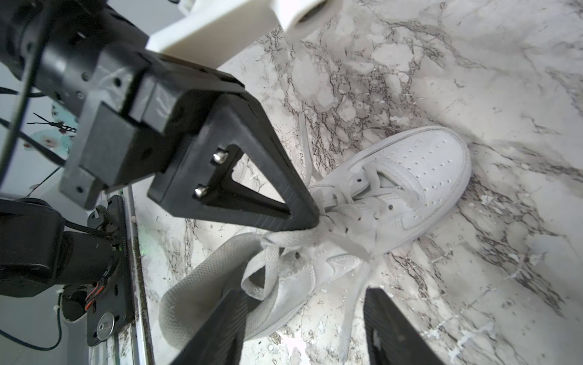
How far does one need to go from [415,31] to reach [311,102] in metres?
0.17

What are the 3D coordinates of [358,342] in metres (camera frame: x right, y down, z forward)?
(0.062, 0.138, 0.216)

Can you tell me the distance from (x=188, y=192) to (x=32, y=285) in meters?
0.31

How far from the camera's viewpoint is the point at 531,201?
0.20 meters

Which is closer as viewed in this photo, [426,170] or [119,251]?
[426,170]

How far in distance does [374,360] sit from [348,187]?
0.383ft

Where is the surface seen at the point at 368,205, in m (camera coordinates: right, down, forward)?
(0.058, 0.016, 0.172)

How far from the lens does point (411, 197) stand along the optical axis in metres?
0.17

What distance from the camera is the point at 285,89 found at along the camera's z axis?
0.36 meters

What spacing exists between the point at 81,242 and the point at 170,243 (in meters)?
0.11

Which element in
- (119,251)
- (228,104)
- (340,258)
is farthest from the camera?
(119,251)

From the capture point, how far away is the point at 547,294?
17.8 centimetres

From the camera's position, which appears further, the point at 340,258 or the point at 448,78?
the point at 448,78

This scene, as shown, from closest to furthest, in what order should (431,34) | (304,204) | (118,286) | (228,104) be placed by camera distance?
1. (228,104)
2. (304,204)
3. (431,34)
4. (118,286)

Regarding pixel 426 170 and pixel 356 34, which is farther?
pixel 356 34

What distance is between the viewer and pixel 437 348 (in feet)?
0.63

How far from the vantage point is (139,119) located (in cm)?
8.9

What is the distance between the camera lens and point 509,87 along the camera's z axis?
235 mm

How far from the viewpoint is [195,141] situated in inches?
4.09

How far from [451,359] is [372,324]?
0.536 feet

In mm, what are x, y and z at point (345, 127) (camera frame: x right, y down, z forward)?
(71, -67, 294)

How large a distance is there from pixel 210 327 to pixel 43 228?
0.34m

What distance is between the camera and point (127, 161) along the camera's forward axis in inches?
3.68
